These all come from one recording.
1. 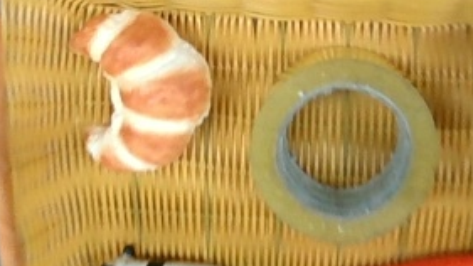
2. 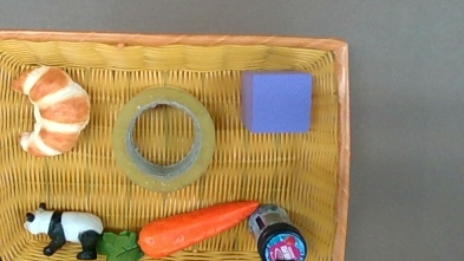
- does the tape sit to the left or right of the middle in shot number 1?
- right
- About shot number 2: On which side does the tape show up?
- left
